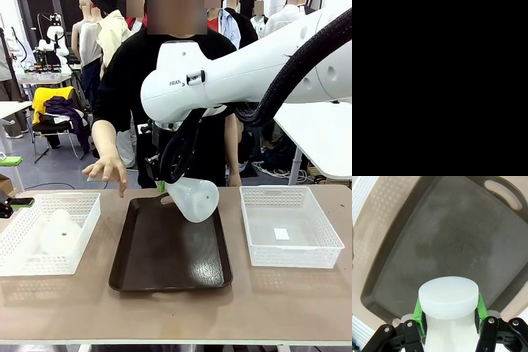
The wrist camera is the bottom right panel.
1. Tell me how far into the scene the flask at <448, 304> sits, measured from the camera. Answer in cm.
10.8
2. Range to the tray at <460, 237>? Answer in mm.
273
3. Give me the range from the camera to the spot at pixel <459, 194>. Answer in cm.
25.0
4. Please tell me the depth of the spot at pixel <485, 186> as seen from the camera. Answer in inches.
9.3
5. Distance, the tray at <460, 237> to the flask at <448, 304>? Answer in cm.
18.6
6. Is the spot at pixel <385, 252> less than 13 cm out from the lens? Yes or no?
no
